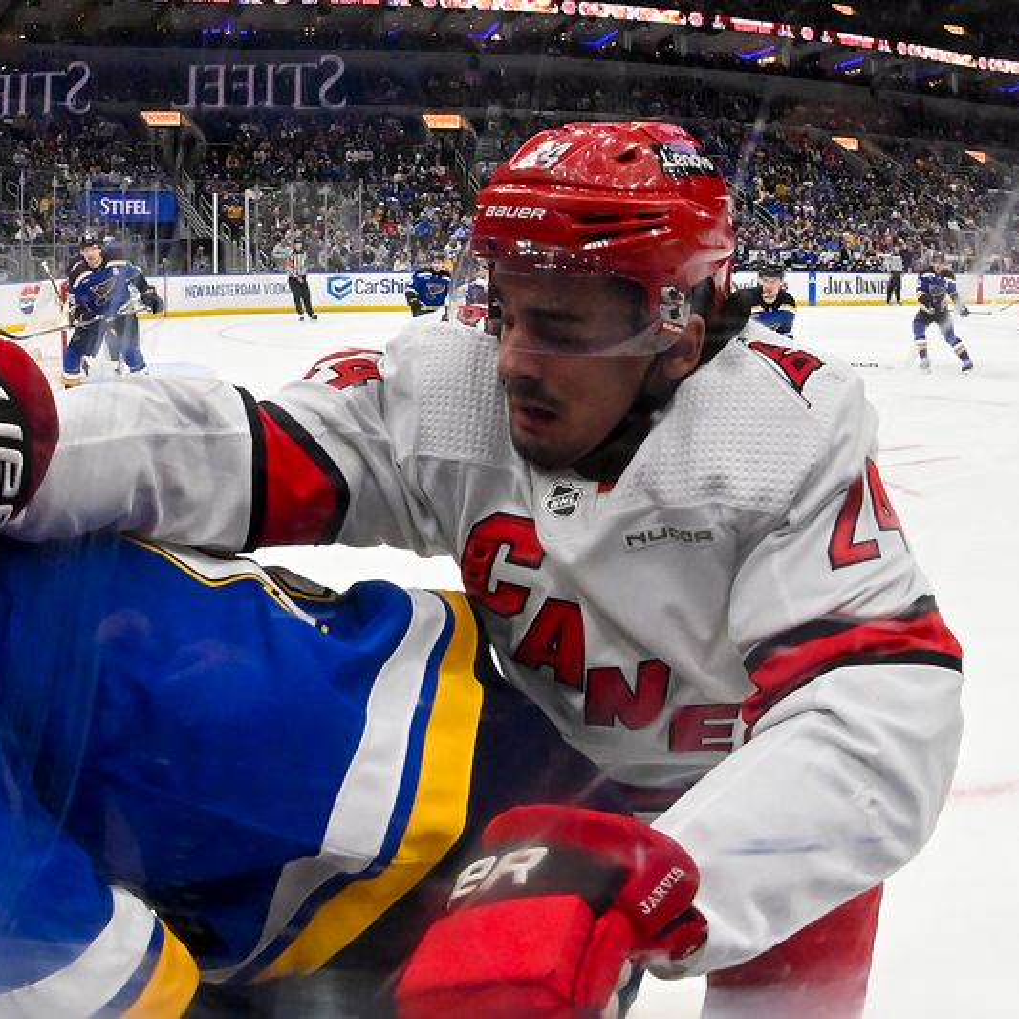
[request] Before the grasp: does the red hockey helmet at x=612, y=216 fit within a 0.54 feet grip aperture?
[reply] No.
